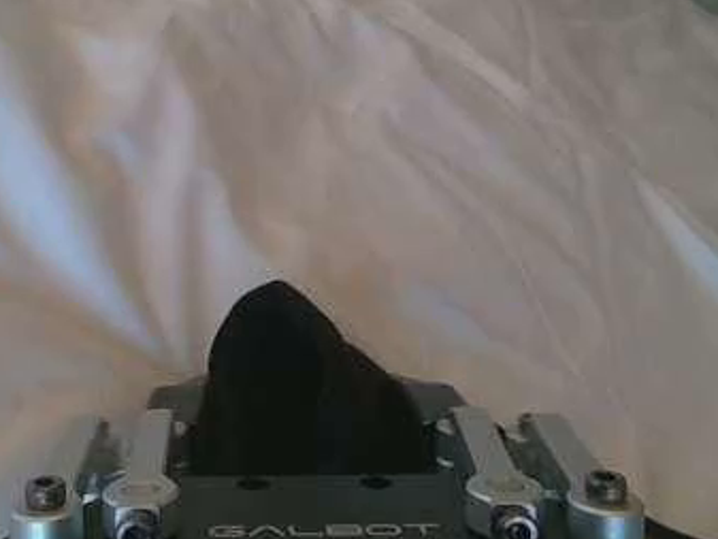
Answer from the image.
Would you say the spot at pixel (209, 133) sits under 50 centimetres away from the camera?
yes

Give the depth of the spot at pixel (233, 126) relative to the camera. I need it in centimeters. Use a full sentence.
The depth of the spot at pixel (233, 126) is 28.5 centimetres.

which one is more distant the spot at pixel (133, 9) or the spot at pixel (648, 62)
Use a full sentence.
In terms of distance to the camera, between the spot at pixel (133, 9) and the spot at pixel (648, 62) the larger belongs to the spot at pixel (648, 62).

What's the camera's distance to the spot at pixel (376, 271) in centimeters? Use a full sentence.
The estimated depth of the spot at pixel (376, 271) from the camera is 28.2 centimetres.

